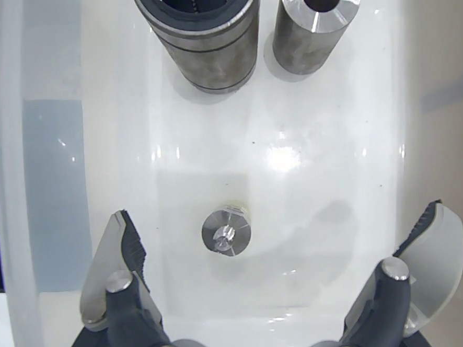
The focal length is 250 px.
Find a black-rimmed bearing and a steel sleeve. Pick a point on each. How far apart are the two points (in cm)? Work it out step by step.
Black-rimmed bearing: at (196, 7), depth ≈ 13.3 cm
Steel sleeve: at (315, 17), depth ≈ 11.3 cm
Offset across the image ≈ 6.5 cm
Depth offset = 13.3 − 11.3 = 2.0 cm
Straight-line distance = √(offset across the image² + depth offset²) = √(6.5² + 2.0²) = 6.8 cm
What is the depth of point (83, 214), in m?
0.164
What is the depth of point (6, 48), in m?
0.067
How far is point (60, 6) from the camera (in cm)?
14.9
